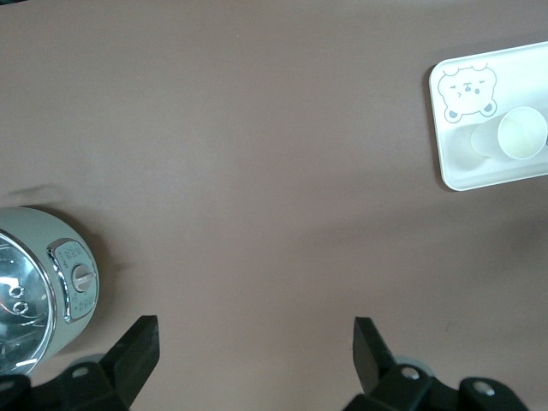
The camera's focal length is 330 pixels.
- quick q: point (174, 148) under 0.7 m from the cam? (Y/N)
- Y
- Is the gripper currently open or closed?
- It is open.
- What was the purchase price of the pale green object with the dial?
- The price cannot be determined from the photo.
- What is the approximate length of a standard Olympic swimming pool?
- 50 metres.
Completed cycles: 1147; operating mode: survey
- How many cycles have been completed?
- A total of 1147 cycles have been completed.
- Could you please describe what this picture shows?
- The picture shows a plain surface with a rounded pale green appliance at the left, a white tray bearing a bear drawing and holding a white cup at the upper right, and two black gripper fingers at the bottom.
